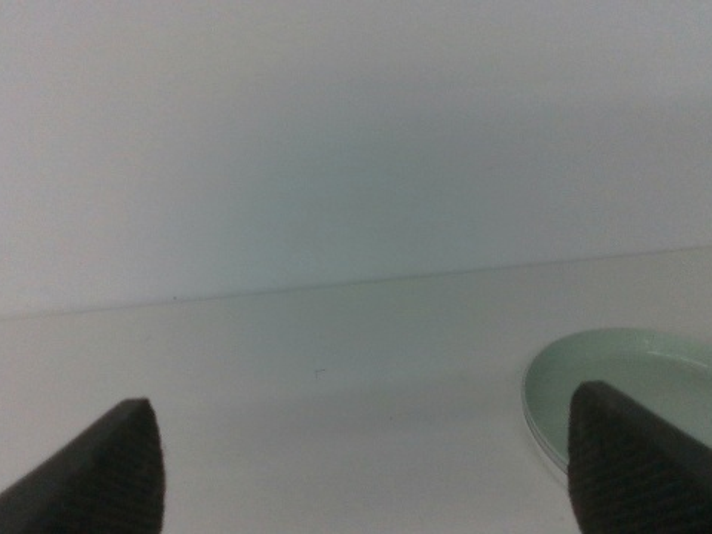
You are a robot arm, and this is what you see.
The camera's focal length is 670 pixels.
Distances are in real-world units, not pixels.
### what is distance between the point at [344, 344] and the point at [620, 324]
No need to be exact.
~24 cm

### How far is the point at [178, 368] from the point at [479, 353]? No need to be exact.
~24 cm

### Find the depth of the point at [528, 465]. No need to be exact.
~45 cm

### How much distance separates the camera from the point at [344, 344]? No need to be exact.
~56 cm

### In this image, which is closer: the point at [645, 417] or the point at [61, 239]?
the point at [645, 417]

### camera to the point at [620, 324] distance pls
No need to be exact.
~58 cm

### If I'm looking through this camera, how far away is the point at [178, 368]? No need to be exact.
~54 cm

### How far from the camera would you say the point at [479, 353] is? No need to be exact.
~55 cm

